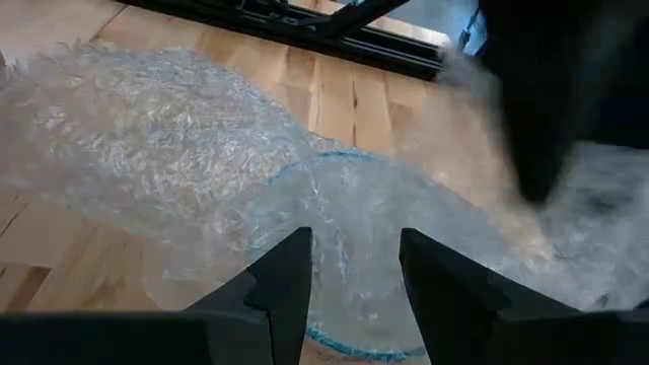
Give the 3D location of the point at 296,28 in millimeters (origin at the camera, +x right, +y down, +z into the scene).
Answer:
(-32, -167, 346)

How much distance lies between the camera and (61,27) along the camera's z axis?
269mm

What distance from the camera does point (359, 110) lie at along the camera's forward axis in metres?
0.31

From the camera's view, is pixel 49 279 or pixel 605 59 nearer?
pixel 605 59

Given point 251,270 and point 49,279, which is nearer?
point 251,270

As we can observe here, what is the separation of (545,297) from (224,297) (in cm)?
6.1

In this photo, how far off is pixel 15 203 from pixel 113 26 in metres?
0.19

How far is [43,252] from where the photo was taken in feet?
0.54

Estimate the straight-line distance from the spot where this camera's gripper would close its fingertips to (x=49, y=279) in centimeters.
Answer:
15.4

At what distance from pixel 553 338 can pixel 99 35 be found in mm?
356

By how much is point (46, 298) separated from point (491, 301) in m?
0.19

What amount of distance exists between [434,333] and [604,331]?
0.154 ft

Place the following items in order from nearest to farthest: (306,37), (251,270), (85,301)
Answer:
(251,270), (85,301), (306,37)

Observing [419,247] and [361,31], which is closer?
[419,247]

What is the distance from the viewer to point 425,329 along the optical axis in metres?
0.09

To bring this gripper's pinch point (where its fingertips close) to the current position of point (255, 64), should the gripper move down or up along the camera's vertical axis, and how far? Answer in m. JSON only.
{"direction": "up", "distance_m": 0.134}

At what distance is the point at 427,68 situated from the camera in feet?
1.19

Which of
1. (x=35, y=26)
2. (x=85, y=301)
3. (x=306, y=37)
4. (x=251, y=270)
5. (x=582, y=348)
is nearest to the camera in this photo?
(x=582, y=348)

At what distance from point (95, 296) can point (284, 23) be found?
0.978ft

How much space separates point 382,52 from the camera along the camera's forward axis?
358 millimetres

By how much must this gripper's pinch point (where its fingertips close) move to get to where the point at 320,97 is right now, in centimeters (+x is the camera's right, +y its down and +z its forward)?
(-1.6, -10.1, 19.4)

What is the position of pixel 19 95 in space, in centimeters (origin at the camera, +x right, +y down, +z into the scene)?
(-20.0, -5.9, 21.1)

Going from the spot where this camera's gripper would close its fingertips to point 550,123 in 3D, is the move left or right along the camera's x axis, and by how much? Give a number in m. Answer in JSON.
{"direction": "right", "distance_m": 0.061}

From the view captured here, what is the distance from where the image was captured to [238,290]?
0.06 meters

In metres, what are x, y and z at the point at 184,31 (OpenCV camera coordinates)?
(-0.137, -0.148, 0.311)

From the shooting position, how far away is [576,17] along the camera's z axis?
88 mm

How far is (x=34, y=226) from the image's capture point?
0.17 meters
